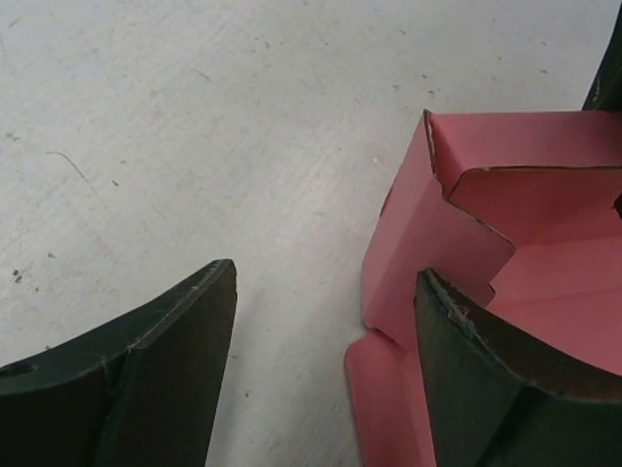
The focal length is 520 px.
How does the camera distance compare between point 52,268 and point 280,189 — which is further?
point 280,189

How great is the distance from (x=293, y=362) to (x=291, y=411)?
0.65 inches

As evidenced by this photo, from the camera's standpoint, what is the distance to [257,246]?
204mm

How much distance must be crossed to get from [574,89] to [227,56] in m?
0.183

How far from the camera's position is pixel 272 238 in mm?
206

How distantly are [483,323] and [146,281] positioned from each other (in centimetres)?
13.1

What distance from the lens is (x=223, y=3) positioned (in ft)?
0.831

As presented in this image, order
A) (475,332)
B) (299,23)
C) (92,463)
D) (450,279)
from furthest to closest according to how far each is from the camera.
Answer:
(299,23), (450,279), (475,332), (92,463)

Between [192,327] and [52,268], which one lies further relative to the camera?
[52,268]

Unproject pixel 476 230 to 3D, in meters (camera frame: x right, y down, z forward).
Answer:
(0.041, -0.001, 0.126)

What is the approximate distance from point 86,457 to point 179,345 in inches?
1.41

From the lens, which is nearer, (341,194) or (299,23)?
(341,194)

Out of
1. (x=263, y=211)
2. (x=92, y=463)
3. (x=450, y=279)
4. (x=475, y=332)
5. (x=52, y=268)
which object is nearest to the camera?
(x=92, y=463)

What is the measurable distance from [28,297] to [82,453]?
0.133 metres

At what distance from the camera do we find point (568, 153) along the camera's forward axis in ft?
0.443

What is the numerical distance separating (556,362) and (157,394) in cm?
6.6

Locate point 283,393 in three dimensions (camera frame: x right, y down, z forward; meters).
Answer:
(-0.009, 0.055, 0.183)

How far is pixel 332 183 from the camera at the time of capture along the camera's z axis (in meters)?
0.221

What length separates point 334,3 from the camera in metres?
0.266

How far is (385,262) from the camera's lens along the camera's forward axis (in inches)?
6.35

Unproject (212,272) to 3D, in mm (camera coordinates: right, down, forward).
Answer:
(-25, 10, 134)

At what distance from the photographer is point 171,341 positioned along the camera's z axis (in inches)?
3.91

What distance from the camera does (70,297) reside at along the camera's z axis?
0.184 meters
